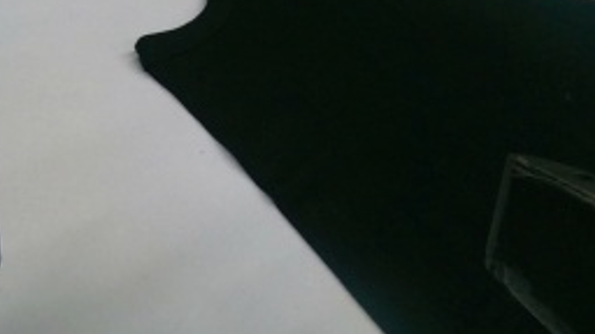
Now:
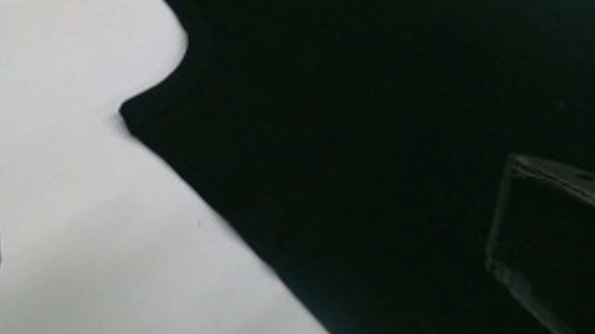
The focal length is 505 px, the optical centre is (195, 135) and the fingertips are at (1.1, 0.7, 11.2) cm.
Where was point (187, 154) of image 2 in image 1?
[197, 92]
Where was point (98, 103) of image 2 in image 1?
[116, 40]
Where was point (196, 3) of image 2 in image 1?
out of view
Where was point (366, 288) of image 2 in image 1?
[363, 228]
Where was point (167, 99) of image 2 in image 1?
[182, 43]
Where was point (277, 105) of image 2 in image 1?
[289, 63]
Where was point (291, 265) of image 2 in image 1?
[289, 196]
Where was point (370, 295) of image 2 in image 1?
[367, 235]
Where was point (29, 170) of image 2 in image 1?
[42, 87]
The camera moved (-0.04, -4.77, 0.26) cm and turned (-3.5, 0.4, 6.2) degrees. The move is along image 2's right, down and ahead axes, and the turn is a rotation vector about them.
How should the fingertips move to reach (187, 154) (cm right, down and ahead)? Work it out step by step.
Same point in image 1: (197, 92)
Lens distortion: small
With the camera's turn undone = (197, 92) rotated by (3.5, -0.4, -6.2) degrees = (187, 61)
Disparity in y = 61 - 154 = -93 px
Pixels from centre = 61 - 135 = -74 px
Depth = (focal length · move down - pixels from centre · move ahead) / disparity = (505 · (-4.77) - (-74) · 0.26) / (-93) = (-2408.85 - (-19.24)) / (-93) = -2389.61 / (-93) = 25.7 cm
Right of the camera = (x - centre x) · depth / focal length = (187 - 195) · 25.7 / 505 = -0.4 cm
Down from the camera = (y - centre y) · depth / focal length = (154 - 135) · 25.7 / 505 = 1.0 cm
From the fingertips = (right, down, depth) - fingertips = (-0.4, 1.0, 25.7) - (1.1, 0.7, 11.2) = (-1.5, 0.3, 14.5) cm
Would closing now pinch that exact spot? no
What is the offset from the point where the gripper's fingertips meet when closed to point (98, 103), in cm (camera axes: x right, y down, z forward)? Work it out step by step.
Same point in image 1: (116, 40)
Lens distortion: small
With the camera's turn undone = (116, 40) rotated by (3.5, -0.4, -6.2) degrees = (100, 17)
Disparity in y = 17 - 103 = -86 px
Pixels from centre = 17 - 135 = -118 px
Depth = (focal length · move down - pixels from centre · move ahead) / disparity = (505 · (-4.77) - (-118) · 0.26) / (-86) = (-2408.85 - (-30.68)) / (-86) = -2378.17 / (-86) = 27.7 cm
Right of the camera = (x - centre x) · depth / focal length = (98 - 195) · 27.7 / 505 = -5.3 cm
Down from the camera = (y - centre y) · depth / focal length = (103 - 135) · 27.7 / 505 = -1.8 cm
From the fingertips = (right, down, depth) - fingertips = (-5.3, -1.8, 27.7) - (1.1, 0.7, 11.2) = (-6.4, -2.5, 16.5) cm
Would closing now pinch that exact spot? no
